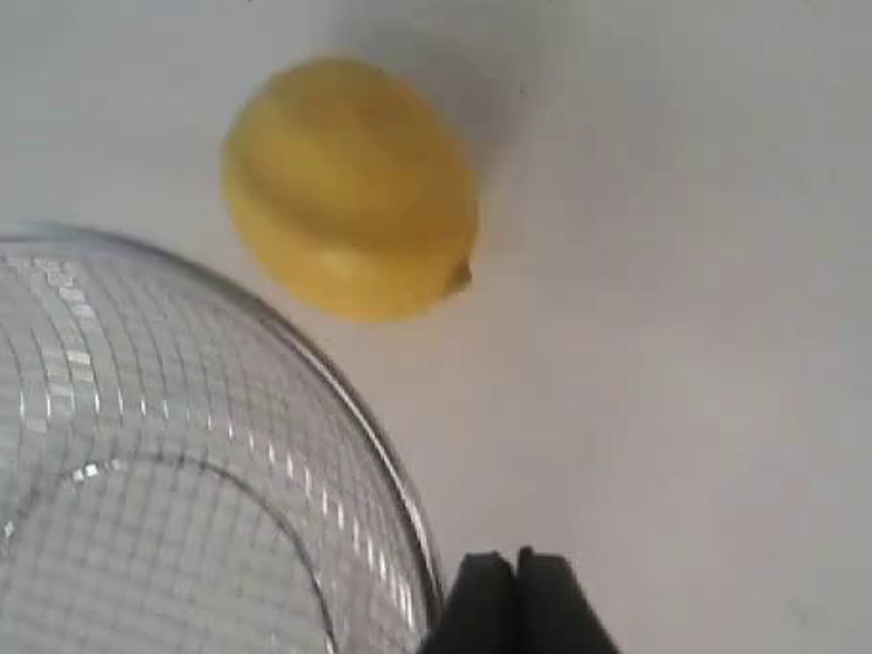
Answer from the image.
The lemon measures 6.3 centimeters across.
